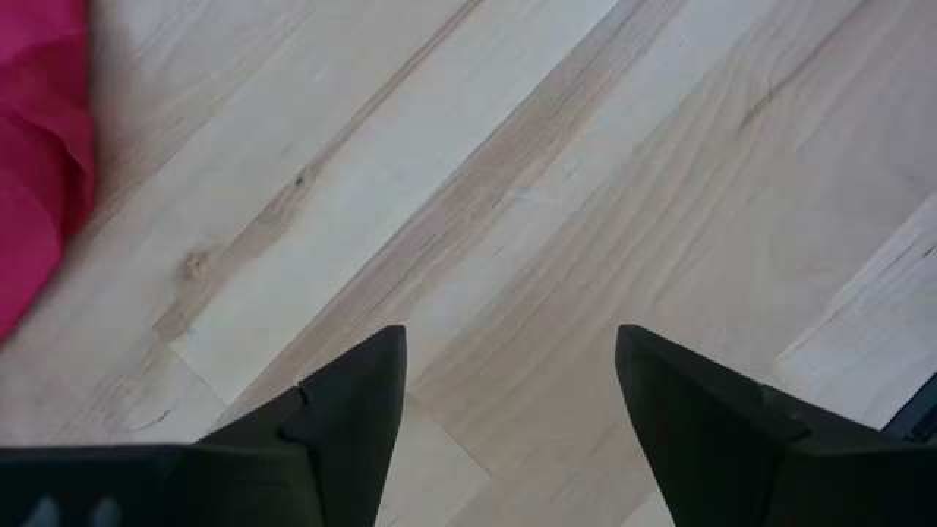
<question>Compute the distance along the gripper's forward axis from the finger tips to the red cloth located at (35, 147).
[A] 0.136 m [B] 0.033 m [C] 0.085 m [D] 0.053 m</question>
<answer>[C]</answer>
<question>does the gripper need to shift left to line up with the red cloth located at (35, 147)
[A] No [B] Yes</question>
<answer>[B]</answer>
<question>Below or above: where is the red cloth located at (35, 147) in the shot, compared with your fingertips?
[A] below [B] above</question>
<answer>[B]</answer>
